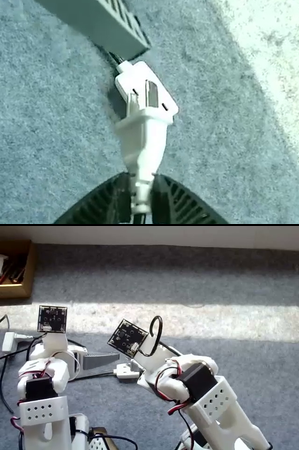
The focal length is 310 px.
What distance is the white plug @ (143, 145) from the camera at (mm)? ~135 millimeters.
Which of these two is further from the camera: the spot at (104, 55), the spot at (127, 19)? The spot at (104, 55).
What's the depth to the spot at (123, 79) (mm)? ~236 millimeters.
